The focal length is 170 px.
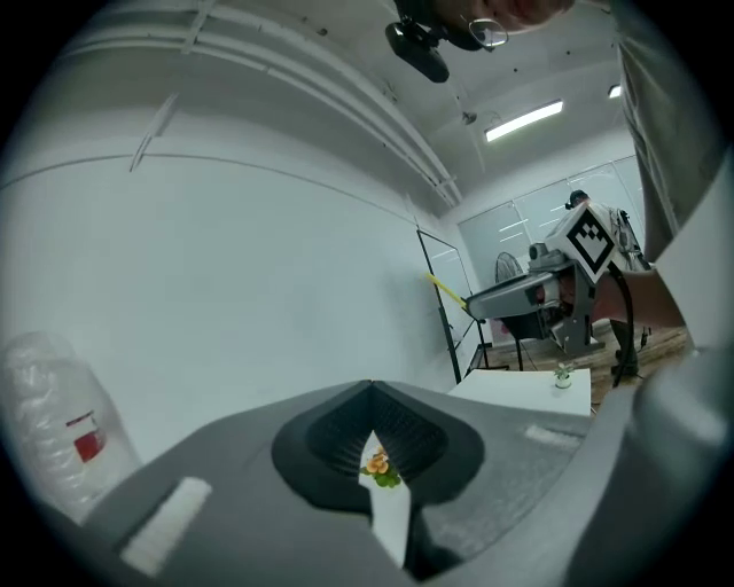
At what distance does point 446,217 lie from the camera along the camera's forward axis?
2.89 metres

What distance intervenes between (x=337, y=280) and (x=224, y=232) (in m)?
0.58

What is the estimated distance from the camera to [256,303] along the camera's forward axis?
60.3 cm

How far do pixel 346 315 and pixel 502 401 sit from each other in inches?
32.38

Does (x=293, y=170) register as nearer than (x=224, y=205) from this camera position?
No

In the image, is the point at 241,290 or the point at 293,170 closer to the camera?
the point at 241,290

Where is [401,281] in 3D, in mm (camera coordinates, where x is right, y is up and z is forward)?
(270, 108, 1409)

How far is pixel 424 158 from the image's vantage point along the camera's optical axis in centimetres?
166.6

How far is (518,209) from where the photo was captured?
2138 mm

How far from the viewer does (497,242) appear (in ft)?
7.97

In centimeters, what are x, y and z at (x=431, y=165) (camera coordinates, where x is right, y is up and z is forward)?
(79.8, 165.2, 183.7)

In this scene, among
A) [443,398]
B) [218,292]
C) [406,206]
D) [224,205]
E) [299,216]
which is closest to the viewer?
[443,398]

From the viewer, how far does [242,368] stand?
506 millimetres

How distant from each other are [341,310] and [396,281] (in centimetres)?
60.4

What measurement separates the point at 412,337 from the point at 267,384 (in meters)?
1.04

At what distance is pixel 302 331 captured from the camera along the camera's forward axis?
0.71m

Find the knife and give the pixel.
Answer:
(451, 294)

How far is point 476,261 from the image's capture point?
2.65m
